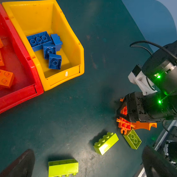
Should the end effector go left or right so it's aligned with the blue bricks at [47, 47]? left
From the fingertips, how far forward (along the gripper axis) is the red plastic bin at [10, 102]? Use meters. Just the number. 0.119
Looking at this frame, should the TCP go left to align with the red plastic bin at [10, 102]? yes
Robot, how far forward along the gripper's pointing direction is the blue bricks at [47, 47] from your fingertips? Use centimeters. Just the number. 22.7
